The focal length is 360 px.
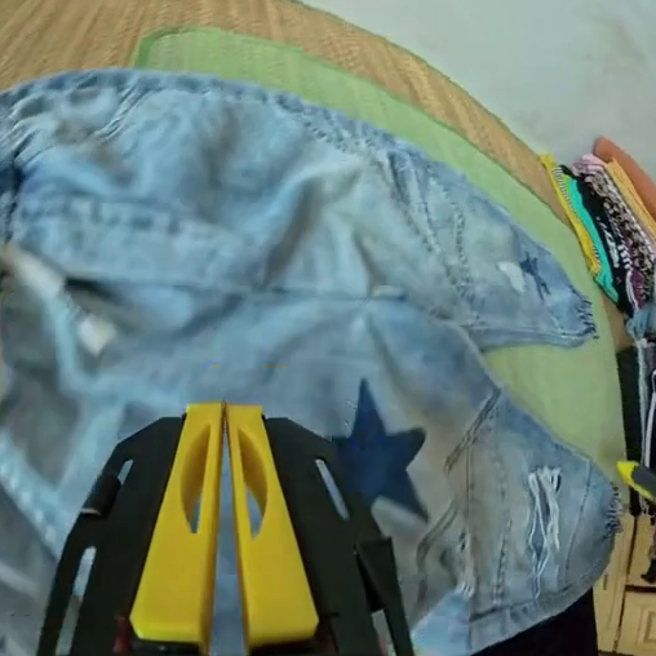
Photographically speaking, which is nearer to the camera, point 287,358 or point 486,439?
point 287,358

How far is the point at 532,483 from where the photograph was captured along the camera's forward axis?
0.359 meters

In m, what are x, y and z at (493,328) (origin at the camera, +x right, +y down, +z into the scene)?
(0.190, -0.007, 0.409)

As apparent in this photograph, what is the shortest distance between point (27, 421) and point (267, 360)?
14.2cm

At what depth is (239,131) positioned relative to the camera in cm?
30.3

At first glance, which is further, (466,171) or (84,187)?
(466,171)

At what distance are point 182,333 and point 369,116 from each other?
40.4 cm

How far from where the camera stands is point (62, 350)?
5.78 inches

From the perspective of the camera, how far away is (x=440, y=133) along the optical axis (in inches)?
21.90

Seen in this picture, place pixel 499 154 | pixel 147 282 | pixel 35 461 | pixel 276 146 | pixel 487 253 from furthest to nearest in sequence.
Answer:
pixel 499 154
pixel 487 253
pixel 276 146
pixel 147 282
pixel 35 461

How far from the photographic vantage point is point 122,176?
8.43 inches

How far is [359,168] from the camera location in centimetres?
36.7

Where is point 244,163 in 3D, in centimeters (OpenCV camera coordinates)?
(-6.0, -13.7, 28.6)

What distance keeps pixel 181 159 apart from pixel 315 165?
0.130 m

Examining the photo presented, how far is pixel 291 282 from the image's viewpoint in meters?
0.258

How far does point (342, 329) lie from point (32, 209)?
0.221 metres

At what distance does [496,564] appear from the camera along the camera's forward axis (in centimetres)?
28.4

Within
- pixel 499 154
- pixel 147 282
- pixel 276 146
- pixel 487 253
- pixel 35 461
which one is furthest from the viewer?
pixel 499 154

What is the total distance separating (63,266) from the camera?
0.549ft

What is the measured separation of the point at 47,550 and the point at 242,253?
0.206 meters

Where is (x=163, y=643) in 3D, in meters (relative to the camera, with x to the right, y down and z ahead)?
(-0.026, 0.055, 0.043)

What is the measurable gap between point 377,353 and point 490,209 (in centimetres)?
39.9

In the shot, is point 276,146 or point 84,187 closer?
point 84,187
